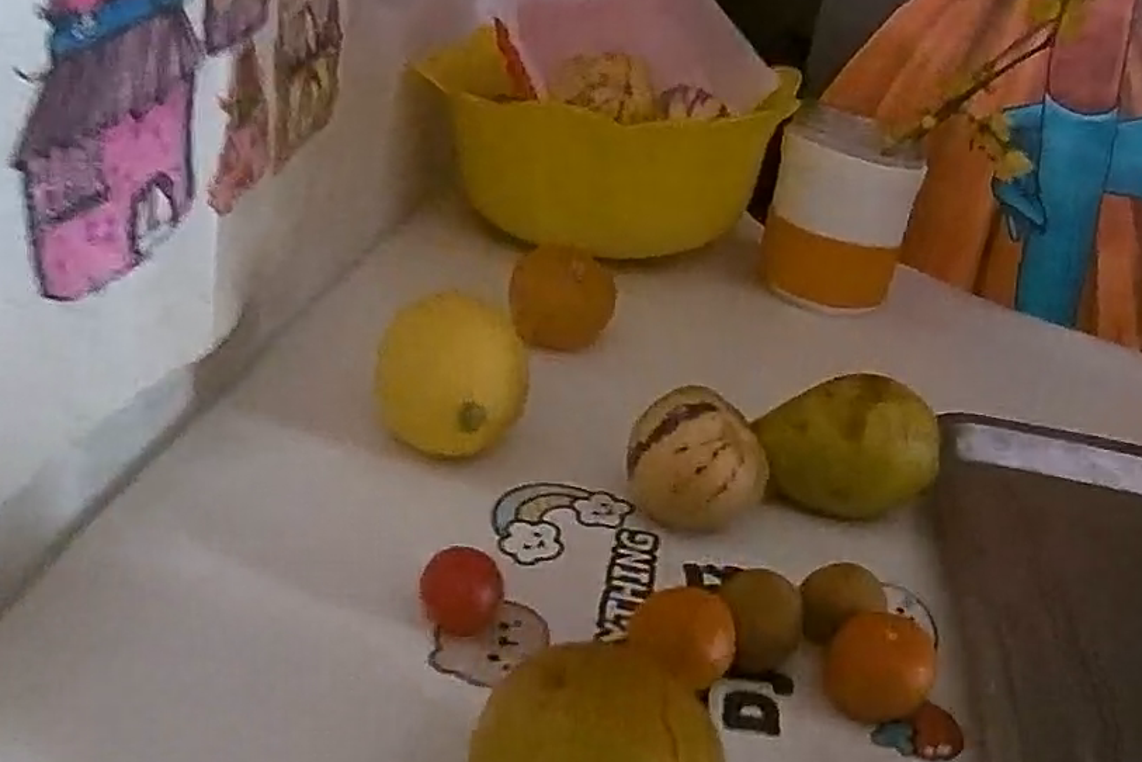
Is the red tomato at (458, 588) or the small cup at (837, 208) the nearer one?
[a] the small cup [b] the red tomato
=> [b]
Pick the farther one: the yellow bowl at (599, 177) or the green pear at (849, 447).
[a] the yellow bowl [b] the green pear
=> [a]
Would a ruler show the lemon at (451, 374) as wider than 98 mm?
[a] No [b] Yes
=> [a]
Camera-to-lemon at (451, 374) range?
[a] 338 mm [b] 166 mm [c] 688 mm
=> [a]
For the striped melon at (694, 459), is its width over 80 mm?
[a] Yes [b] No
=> [b]
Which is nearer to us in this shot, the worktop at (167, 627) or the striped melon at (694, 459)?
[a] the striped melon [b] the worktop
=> [b]
